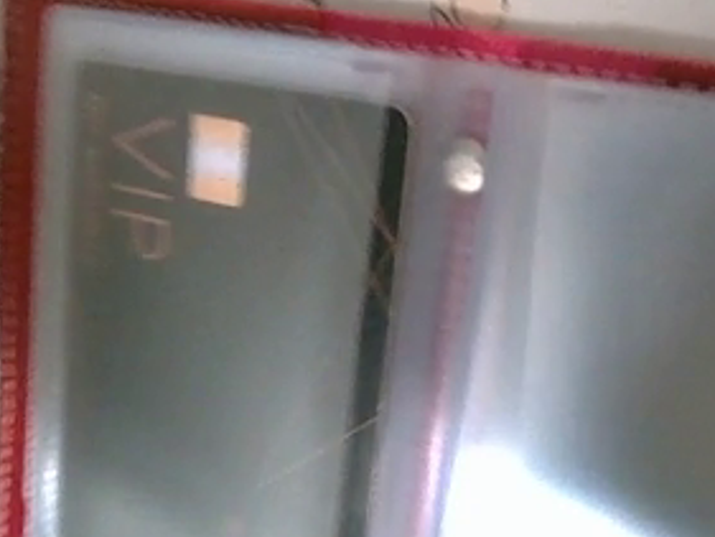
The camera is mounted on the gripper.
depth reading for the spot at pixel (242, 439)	0.148 meters
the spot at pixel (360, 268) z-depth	0.133 meters
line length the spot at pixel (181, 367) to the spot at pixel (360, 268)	0.037 meters
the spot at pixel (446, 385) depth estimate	0.129 meters
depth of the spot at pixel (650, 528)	0.116 meters
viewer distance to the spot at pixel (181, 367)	0.153 meters
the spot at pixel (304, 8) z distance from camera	0.131 meters
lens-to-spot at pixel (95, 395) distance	0.164 meters
